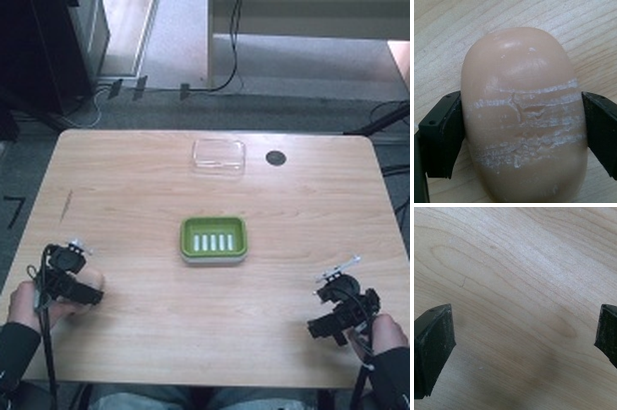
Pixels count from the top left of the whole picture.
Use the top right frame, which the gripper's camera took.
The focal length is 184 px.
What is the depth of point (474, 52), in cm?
7.8
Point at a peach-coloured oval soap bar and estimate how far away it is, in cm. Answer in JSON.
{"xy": [519, 67], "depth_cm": 7.0}
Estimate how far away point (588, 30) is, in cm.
10.4
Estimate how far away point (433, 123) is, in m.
0.068
